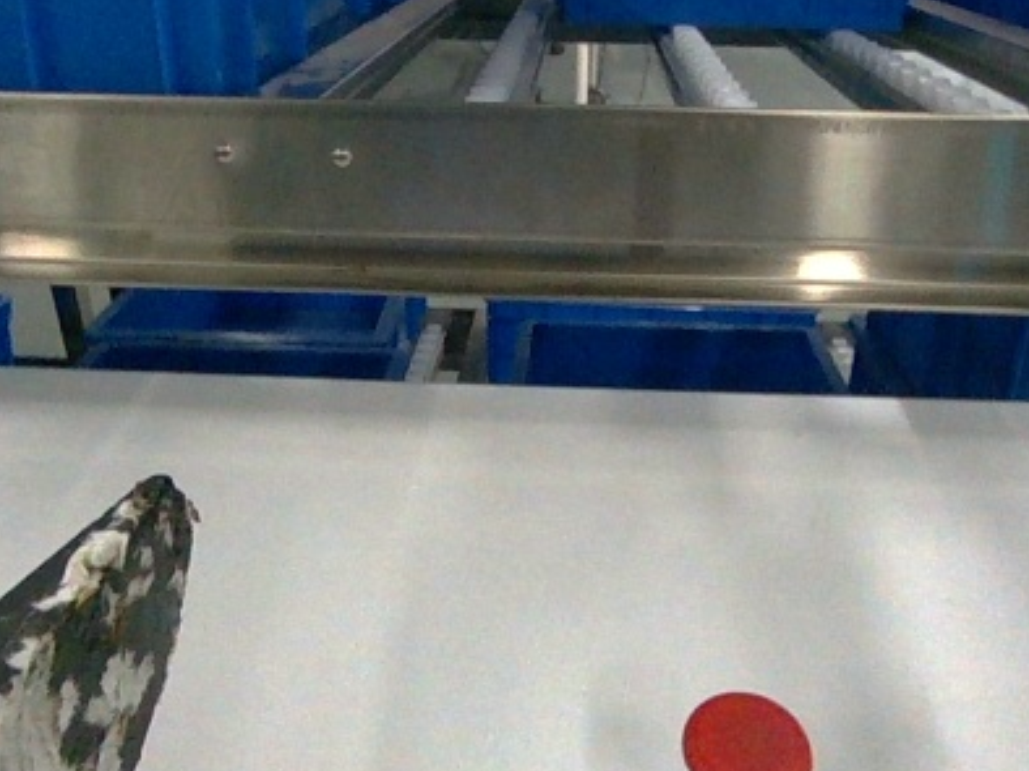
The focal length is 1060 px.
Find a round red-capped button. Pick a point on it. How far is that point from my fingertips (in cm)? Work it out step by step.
Where the fingertips would meet: pixel (632, 506), depth ≈ 10.0 cm
Round red-capped button: pixel (745, 743), depth ≈ 31.3 cm
Ahead = object depth - fingertip depth = 31.3 - 10.0 = 21.3 cm
Right of the fingertips ≈ 5.2 cm
Down from the fingertips ≈ 12.0 cm
Distance = sqrt(ahead^2 + right^2 + down^2) = sqrt(21.3^2 + 5.2^2 + 12.0^2) = 25.0 cm
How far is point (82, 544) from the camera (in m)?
0.085
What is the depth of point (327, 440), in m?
0.552
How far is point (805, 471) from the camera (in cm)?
53.3
